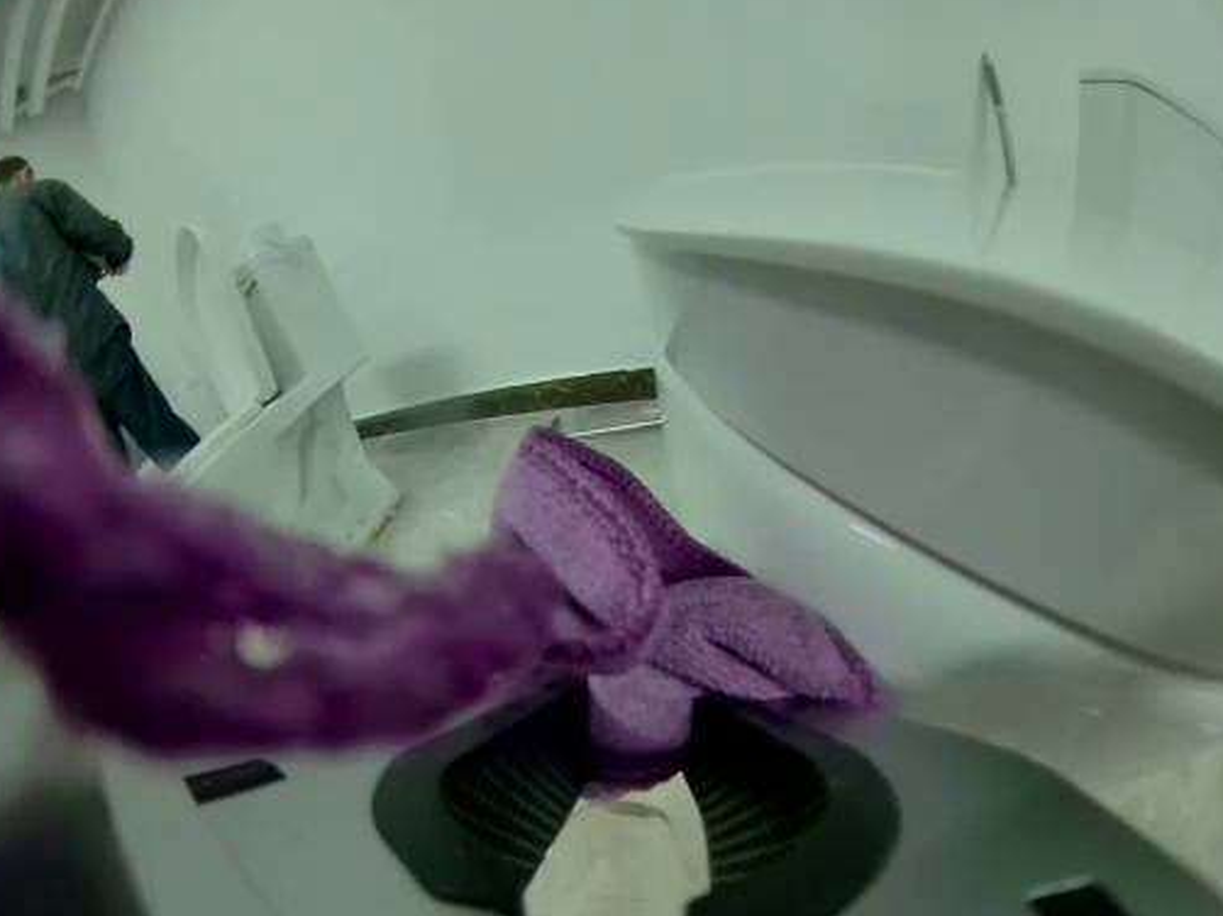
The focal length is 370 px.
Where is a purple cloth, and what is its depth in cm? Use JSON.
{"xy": [670, 626], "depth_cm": 9.2}
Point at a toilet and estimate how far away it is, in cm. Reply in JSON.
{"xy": [301, 448], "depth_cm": 71.8}
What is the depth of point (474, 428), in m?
1.16
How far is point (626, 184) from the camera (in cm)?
67.8
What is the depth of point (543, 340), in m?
0.98
